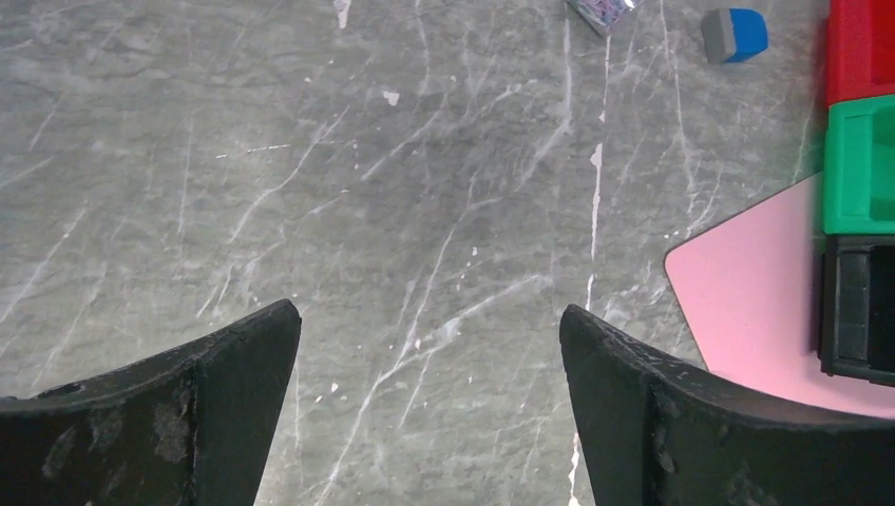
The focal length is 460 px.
<question>How far left or right should I steer the arm to line up with the pink board at (744, 276), in cm?</question>
<answer>Right: 27.2 cm.</answer>
<question>Along the gripper's pointing direction, would the pink board at (744, 276) lie beyond a 30 cm advance?</question>
<answer>No.</answer>
